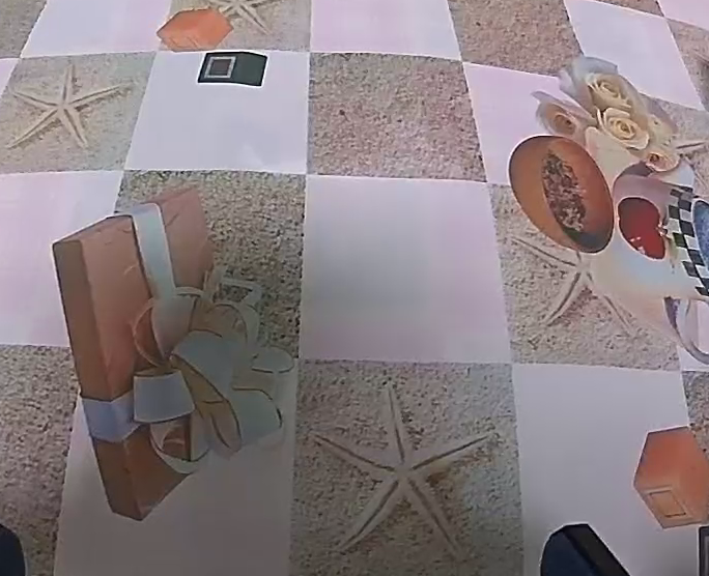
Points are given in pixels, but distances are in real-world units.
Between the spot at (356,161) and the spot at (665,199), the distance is 12.0 centimeters.
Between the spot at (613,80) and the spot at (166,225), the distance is 20.0 centimeters.
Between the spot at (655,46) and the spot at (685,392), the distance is 18.5 centimeters.
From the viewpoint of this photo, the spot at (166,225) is 19.6 centimeters away.
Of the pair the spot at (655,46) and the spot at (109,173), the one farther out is the spot at (655,46).
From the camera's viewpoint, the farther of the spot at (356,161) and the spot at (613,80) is the spot at (613,80).
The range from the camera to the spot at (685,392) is 18.4 centimeters.
